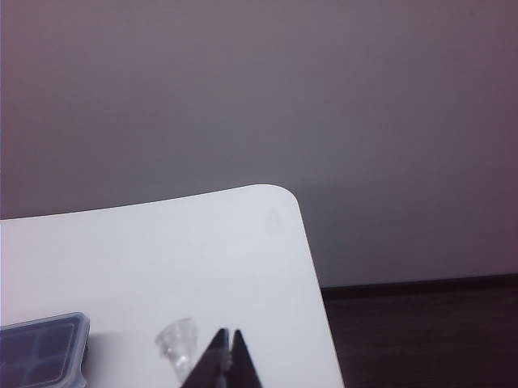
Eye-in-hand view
Along the approach direction, how far is the covered ice cube tray located at (36, 350) past the fingertips? -> About 11.6cm
Horizontal and vertical move so the jaws point at the covered ice cube tray located at (36, 350)? -> Left by 17.2cm / down by 17.5cm
